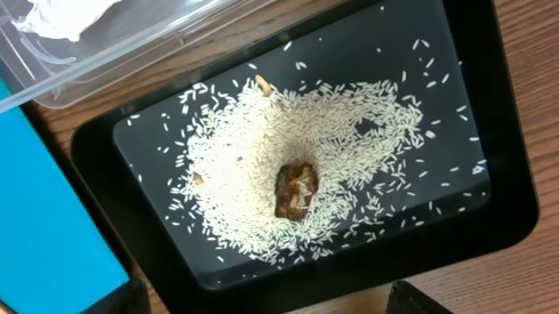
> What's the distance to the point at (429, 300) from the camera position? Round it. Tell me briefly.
Depth: 0.08 meters.
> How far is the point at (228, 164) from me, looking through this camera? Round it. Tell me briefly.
Around 0.28 meters.
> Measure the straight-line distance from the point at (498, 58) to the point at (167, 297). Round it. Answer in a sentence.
It comes to 0.28 meters.
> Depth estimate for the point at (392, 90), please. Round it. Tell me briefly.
Depth: 0.26 meters.
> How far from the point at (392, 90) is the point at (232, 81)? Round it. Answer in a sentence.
The distance is about 0.11 meters.
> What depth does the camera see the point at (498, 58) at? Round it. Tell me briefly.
About 0.22 meters from the camera.
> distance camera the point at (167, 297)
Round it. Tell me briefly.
About 0.29 meters.
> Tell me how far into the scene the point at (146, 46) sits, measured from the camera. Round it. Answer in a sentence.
I'd say 0.25 meters.
